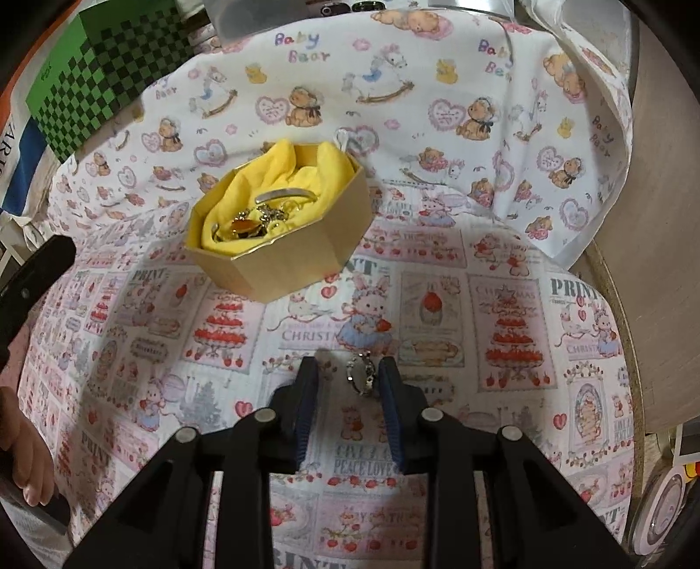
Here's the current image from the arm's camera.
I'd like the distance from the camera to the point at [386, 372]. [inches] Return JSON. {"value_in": 4.2}
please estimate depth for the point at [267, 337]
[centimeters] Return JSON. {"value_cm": 14.2}
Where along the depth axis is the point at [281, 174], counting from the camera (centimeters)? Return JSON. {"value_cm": 19.1}
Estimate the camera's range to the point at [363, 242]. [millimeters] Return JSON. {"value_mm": 168}
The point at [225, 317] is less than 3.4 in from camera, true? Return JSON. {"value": false}
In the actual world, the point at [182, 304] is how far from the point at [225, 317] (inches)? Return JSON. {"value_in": 1.7}
